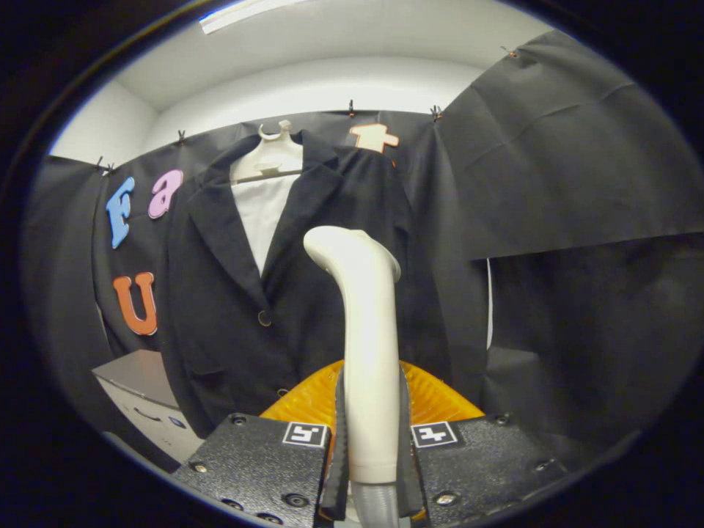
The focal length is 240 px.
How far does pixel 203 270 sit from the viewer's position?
286 mm

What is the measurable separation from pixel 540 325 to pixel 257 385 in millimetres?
761

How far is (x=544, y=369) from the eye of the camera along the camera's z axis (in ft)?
1.616

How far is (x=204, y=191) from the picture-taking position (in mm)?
302

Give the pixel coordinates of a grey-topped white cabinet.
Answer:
[146,400]

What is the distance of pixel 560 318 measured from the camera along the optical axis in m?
0.449

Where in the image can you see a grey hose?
(375, 505)

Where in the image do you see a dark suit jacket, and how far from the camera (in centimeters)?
[311, 279], 29.6 centimeters

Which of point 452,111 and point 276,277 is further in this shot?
point 452,111

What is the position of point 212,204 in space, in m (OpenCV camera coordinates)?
(-0.214, -0.103, 0.301)

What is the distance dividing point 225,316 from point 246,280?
0.219 ft

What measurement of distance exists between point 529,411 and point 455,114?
4.382 feet

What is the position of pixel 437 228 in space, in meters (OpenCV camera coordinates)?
(0.317, -0.154, 0.835)

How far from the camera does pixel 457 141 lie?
2.322ft

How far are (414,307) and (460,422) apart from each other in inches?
9.96

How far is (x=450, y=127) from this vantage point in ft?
2.394

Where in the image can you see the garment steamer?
(369, 330)

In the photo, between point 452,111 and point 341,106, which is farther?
point 341,106

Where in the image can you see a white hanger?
[270, 157]

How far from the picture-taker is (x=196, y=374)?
0.250 metres

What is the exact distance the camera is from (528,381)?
544 millimetres

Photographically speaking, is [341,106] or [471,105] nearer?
[471,105]
